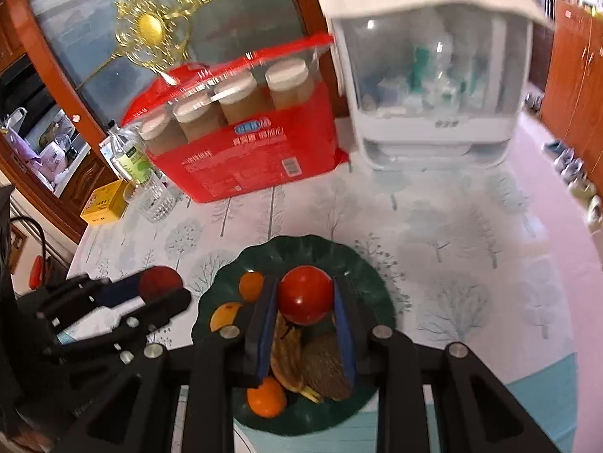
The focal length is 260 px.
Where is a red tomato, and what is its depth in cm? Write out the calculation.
Location: (307, 287)
Opposite edges: (305, 265), (305, 325)
Size in the image = 325 - 265 = 60 px
Real size ≈ 2.9 cm
Depth = focal length * real size / size in the image = 260 * 2.9 / 60 = 12.6 cm
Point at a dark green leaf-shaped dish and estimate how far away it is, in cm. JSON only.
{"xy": [281, 254], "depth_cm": 32.5}
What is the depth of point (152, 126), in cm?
29.7
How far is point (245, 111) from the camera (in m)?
0.30
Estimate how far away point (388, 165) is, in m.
0.38
